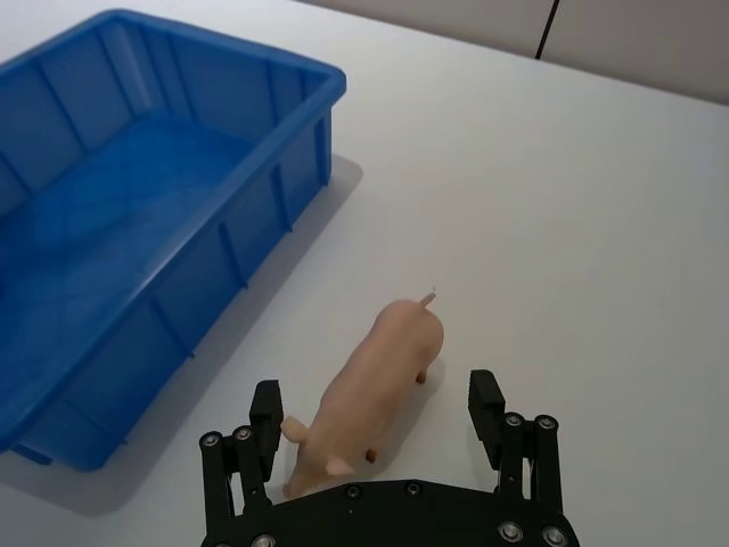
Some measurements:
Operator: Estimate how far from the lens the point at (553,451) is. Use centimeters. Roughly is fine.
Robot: Around 14 centimeters
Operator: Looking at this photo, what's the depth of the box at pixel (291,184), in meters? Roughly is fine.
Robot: Around 0.25 meters
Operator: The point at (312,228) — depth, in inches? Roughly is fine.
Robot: Around 11 inches
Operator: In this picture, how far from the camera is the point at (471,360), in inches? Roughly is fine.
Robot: Around 9 inches
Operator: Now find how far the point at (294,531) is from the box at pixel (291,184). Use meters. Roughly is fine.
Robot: Around 0.19 meters
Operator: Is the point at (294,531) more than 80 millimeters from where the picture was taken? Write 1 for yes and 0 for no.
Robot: 1
